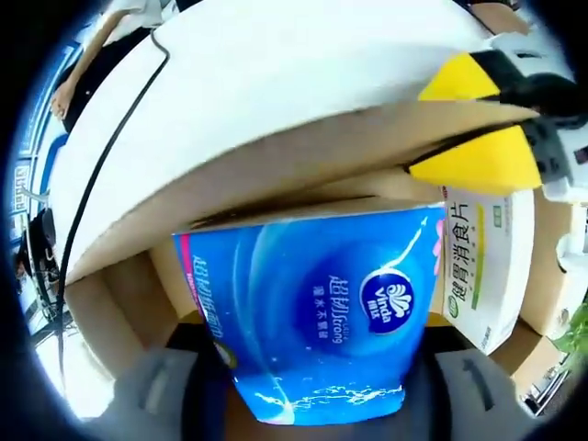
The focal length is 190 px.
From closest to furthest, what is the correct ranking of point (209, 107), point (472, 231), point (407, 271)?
point (407, 271) → point (472, 231) → point (209, 107)

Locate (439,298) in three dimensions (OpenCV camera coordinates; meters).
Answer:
(0.105, 0.057, 0.119)

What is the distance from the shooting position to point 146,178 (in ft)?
0.362

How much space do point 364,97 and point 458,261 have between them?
12.5 centimetres

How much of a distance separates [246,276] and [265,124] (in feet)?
0.300

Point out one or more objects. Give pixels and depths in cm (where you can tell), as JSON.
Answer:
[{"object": "blue tissue pack", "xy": [317, 311], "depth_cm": 6.3}, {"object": "open shoe box", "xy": [119, 303]}]

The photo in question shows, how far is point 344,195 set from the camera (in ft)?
0.348

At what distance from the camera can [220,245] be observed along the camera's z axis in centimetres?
6.1

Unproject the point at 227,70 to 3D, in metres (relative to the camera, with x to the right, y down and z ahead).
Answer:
(-0.058, -0.115, 0.099)

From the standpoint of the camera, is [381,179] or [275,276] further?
[381,179]

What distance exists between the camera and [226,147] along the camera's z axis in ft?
0.353

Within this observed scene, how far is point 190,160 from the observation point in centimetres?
10.9

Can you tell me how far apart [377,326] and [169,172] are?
0.507 ft

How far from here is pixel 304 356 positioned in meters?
0.067

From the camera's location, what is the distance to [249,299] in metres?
0.064

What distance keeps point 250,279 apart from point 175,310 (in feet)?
0.396

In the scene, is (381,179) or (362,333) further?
(381,179)

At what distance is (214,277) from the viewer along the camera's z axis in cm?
6.3
